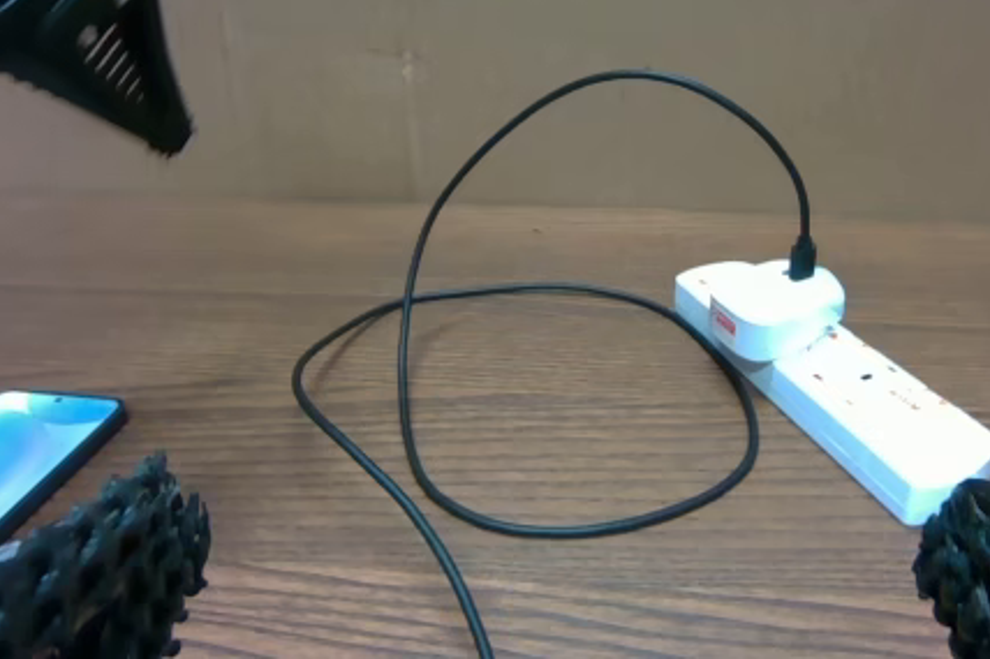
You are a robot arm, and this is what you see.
1. Suppose two grippers wait at opposite side edges of the image. Which one, right or left, has the shorter reach to the white adapter at (894,431)?
Right.
2. Taking the white adapter at (894,431) as zero, is the gripper's sideways error toward the camera's right or left?
Left.
